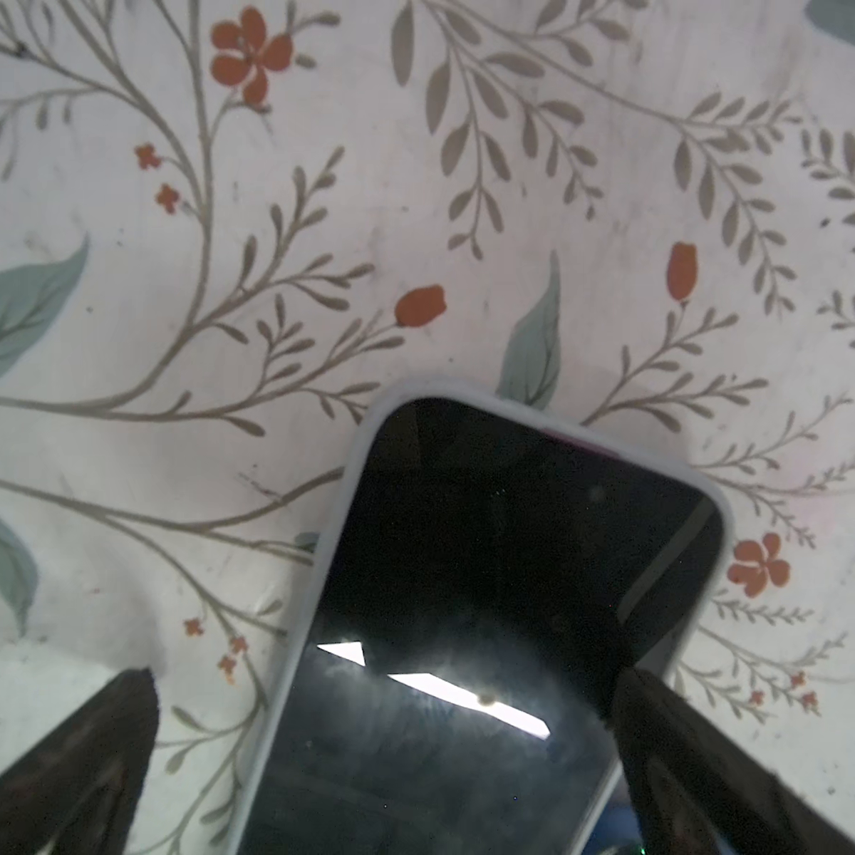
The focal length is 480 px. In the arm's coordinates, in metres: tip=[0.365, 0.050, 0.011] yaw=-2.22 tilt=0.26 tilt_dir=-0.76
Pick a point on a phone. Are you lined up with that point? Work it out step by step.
Phone: pixel (517, 550)
Going straight down, the gripper lands at: (379, 699)
Offset right in the picture ≈ 0.025 m
Offset up in the picture ≈ 0.029 m
Picture right, in the arm's axes = (cos(yaw), sin(yaw)) = (cos(-2.22), sin(-2.22)) = (-0.605, -0.797)
Picture up, in the arm's axes = (-sin(yaw), cos(yaw)) = (0.797, -0.605)
Move = offset right × picture right + offset up × picture up = 0.025 × (-0.605, -0.797) + 0.029 × (0.797, -0.605) = (0.008, -0.037) m
Target = tip + move = (0.365, 0.050) + (0.008, -0.037) = (0.373, 0.013) m
Length of the move = √(0.008² + (-0.037)²) = 0.038 m
Lined up (within 0.02 m)? 0.038 ≥ 0.02, so no
